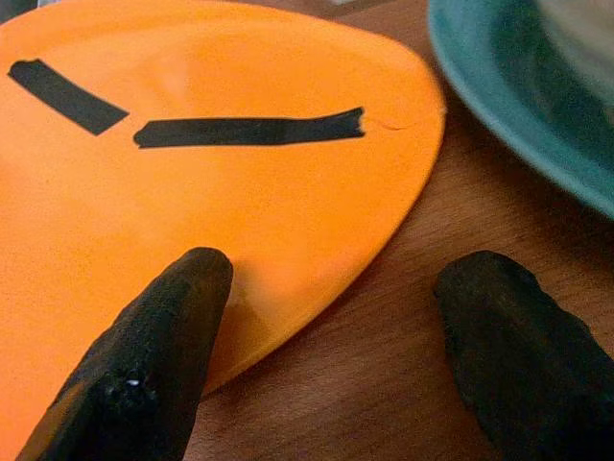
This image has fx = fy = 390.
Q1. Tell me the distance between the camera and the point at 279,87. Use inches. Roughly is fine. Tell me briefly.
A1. Its depth is about 6 in.

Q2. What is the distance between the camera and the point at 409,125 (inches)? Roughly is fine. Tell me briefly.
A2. The point at 409,125 sits about 5 in away.

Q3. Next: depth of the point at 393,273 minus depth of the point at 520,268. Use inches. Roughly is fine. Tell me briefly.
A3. Roughly 1 in farther from the camera.

